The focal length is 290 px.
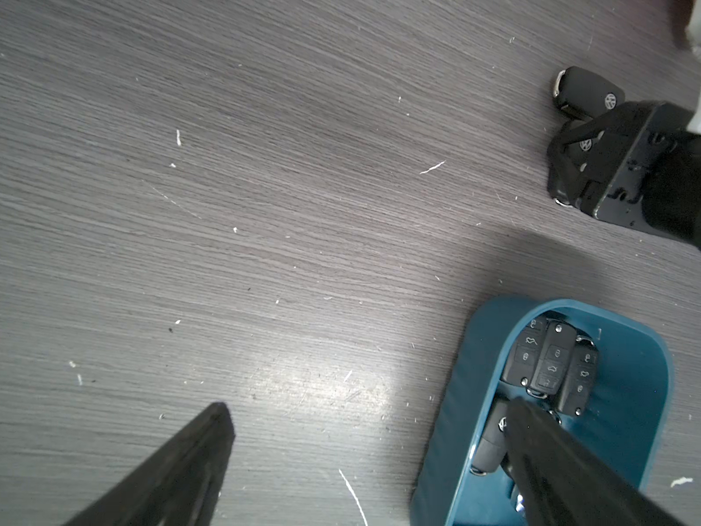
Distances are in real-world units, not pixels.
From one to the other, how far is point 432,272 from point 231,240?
159mm

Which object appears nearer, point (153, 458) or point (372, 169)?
point (153, 458)

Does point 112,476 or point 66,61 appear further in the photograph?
point 112,476

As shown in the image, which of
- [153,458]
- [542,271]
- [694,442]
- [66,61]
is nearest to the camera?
[153,458]

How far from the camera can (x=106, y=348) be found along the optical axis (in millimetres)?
209

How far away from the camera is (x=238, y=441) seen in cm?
23.2

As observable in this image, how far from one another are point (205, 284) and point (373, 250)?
126 millimetres

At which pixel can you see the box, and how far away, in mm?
(462, 410), 216 mm

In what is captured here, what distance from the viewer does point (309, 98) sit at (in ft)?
0.703

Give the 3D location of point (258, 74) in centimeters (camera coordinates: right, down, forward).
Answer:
(-6.4, -12.5, 20.7)

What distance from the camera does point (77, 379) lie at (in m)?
0.209

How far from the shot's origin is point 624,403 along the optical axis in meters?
0.238

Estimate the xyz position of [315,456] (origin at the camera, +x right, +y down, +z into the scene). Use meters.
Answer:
(-0.027, 0.146, 0.244)

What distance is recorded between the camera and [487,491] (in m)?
0.274

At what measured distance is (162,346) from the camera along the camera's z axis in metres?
0.215

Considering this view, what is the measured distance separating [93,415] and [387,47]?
0.325 m

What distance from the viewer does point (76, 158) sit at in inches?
7.66

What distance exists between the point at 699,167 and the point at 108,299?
35.3 cm
